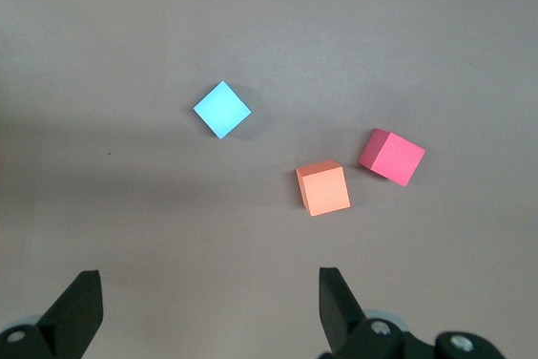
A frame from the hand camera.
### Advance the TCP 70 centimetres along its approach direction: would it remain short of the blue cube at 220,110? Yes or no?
no

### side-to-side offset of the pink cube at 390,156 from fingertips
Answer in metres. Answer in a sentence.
Measured sideways from the fingers, the position of the pink cube at 390,156 is 0.242 metres right.

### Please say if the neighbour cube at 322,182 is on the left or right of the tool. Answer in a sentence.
To reach the neighbour cube at 322,182, the hand has to go right.

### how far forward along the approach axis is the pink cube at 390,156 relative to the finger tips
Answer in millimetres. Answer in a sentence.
The remaining forward travel before the fingers are even with the pink cube at 390,156 is 375 millimetres.

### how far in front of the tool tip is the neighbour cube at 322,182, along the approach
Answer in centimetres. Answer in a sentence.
The neighbour cube at 322,182 lies ahead of the gripper tips, along the gripper axis, by 37.2 centimetres.

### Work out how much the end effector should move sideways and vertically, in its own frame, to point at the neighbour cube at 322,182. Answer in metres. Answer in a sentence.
To line the gripper up with the neighbour cube at 322,182 in its own frame, it should move 0.142 metres right and 0.045 metres down.

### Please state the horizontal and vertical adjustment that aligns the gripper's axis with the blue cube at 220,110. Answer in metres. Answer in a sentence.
To center the blue cube at 220,110 on the tool axis, the gripper moves 0.006 metres left and 0.061 metres up.

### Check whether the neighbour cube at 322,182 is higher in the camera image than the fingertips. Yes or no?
Yes.

